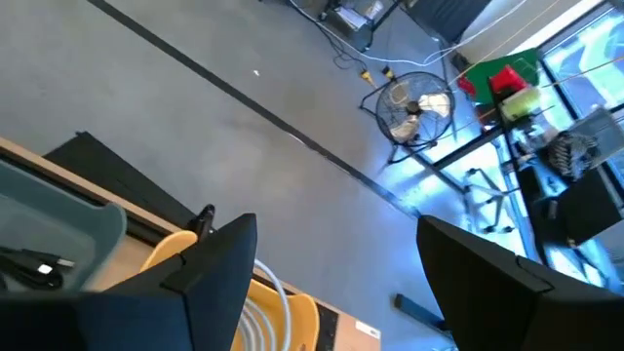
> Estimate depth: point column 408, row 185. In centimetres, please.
Maybe 238.4 centimetres.
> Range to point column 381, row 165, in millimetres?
Roughly 2307 millimetres.
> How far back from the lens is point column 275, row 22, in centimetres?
239.2 centimetres or so.
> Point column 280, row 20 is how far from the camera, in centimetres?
Point column 280, row 20 sits about 244.3 centimetres away.
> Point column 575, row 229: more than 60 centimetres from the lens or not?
Yes.
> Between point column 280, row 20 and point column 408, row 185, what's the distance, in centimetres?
Close to 160.0 centimetres.
